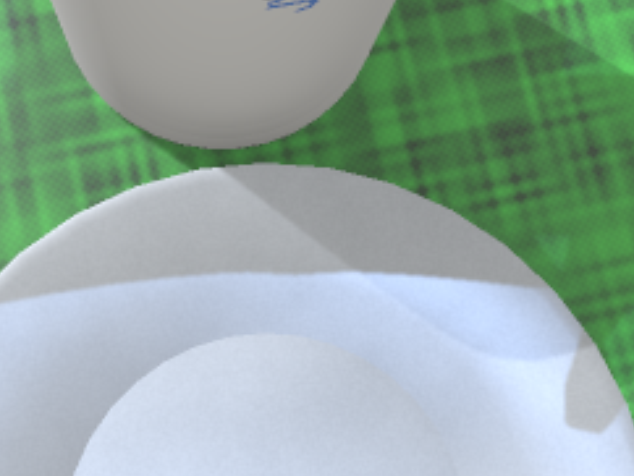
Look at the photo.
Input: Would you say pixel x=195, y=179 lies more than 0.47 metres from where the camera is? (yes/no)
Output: No
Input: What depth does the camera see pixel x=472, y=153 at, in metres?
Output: Looks like 0.216 metres.
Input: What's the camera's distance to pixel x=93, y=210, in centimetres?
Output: The depth is 18.7 centimetres.
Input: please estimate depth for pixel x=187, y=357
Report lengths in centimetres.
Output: Depth: 20.0 centimetres.
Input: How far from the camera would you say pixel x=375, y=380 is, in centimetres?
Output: It's 20.3 centimetres away.
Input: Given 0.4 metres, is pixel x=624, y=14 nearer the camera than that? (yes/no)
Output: Yes
